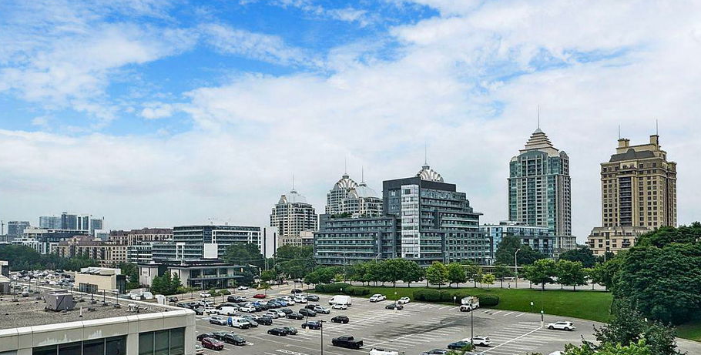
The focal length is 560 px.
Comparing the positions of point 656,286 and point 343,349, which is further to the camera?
point 656,286

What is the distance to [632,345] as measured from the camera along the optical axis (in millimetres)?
22846

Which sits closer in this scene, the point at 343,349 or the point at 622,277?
the point at 343,349

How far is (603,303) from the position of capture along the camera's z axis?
85.5 m

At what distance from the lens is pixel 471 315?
218 ft

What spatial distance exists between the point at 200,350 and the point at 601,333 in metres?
36.1

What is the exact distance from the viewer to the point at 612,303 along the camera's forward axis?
76321 mm

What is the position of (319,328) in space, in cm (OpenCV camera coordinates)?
(-427, 1897, 6989)

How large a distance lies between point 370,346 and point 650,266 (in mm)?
34490

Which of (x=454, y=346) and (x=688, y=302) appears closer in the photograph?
(x=454, y=346)

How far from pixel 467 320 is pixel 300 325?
22139mm

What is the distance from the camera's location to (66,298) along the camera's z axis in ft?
90.1

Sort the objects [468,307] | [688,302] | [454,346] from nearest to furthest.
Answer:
[454,346], [688,302], [468,307]

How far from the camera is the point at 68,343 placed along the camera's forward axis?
66.7 ft

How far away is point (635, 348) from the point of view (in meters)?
21.3

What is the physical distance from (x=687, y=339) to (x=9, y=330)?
6689 cm

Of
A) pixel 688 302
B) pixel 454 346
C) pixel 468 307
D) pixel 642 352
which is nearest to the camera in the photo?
pixel 642 352

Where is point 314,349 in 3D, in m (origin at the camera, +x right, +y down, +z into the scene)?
(-3.91, 17.53, 56.38)

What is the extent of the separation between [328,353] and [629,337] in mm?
30209

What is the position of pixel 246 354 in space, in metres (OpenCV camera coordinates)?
(-10.19, 17.20, 52.76)

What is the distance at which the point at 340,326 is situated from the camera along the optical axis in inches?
2828

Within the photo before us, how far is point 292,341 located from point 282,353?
6.58 meters

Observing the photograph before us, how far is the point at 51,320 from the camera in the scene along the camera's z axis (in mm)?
23732
